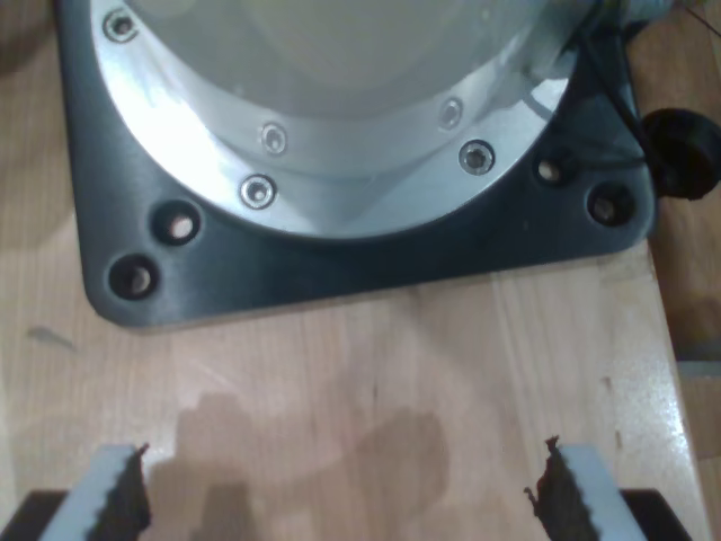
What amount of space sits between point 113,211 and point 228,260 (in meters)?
0.031

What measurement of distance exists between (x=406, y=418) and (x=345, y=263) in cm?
4.3

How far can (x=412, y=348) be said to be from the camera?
17.7cm

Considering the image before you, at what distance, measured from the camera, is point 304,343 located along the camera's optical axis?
0.177m

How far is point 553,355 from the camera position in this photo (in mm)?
178

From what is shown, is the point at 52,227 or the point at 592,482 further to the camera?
the point at 52,227

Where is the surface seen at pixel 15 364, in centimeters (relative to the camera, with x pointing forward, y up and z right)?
(17.5, -2.2, -8.7)

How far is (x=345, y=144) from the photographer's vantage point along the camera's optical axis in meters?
0.154

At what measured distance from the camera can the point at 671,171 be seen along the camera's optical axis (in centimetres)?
18.1

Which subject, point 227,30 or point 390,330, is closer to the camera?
point 227,30

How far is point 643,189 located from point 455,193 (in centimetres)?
5.2

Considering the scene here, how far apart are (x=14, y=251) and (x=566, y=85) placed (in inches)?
5.73

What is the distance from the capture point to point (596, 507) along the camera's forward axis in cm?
10.9

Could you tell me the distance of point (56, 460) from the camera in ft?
0.564

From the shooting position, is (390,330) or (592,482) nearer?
(592,482)

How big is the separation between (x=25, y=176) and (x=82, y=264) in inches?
1.18

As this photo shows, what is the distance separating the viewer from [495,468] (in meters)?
0.174

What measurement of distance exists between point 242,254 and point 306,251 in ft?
0.053

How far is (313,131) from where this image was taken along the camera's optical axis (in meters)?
0.149

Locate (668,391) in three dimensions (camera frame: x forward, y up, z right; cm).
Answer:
(17.8, -3.0, 7.9)

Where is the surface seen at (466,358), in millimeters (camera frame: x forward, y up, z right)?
(177, -21, 27)
